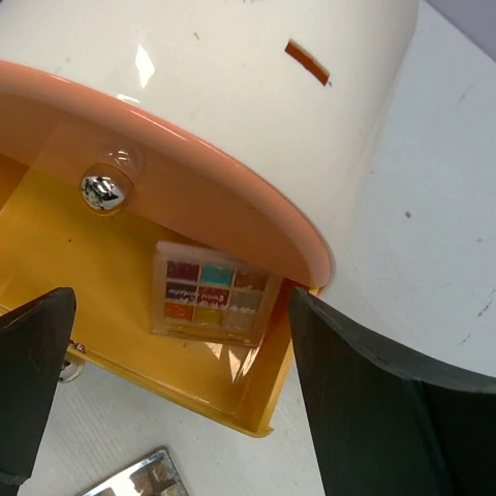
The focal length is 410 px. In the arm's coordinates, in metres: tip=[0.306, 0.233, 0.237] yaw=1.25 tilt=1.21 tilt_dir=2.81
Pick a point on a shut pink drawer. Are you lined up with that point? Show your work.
Shut pink drawer: pixel (135, 166)
Spot straight below the gripper: (182, 338)
Gap right in the image ≈ -0.019 m
Gap up in the image ≈ 0.053 m
Image right, in the arm's axes = (cos(yaw), sin(yaw)) = (cos(1.25), sin(1.25)) = (0.315, 0.949)
Image up, in the arm's axes = (-sin(yaw), cos(yaw)) = (-0.949, 0.315)
Move = gap right × image right + gap up × image up = -0.019 × (0.315, 0.949) + 0.053 × (-0.949, 0.315) = (-0.056, -0.001) m
New position = tip + move = (0.306, 0.233) + (-0.056, -0.001) = (0.250, 0.232) m
Distance to move = √((-0.056)² + (-0.001)²) = 0.056 m
Lined up (within 0.02 m)? 0.056 ≥ 0.02, so no
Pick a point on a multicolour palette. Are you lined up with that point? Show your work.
Multicolour palette: pixel (214, 292)
Spot straight below the gripper: (182, 338)
Gap right in the image ≈ 0.019 m
Gap up in the image ≈ 0.025 m
Image right, in the arm's axes = (cos(yaw), sin(yaw)) = (cos(1.25), sin(1.25)) = (0.315, 0.949)
Image up, in the arm's axes = (-sin(yaw), cos(yaw)) = (-0.949, 0.315)
Move = gap right × image right + gap up × image up = 0.019 × (0.315, 0.949) + 0.025 × (-0.949, 0.315) = (-0.018, 0.026) m
New position = tip + move = (0.306, 0.233) + (-0.018, 0.026) = (0.288, 0.259) m
Distance to move = √((-0.018)² + 0.026²) = 0.032 m
Lined up (within 0.02 m)? 0.032 ≥ 0.02, so no
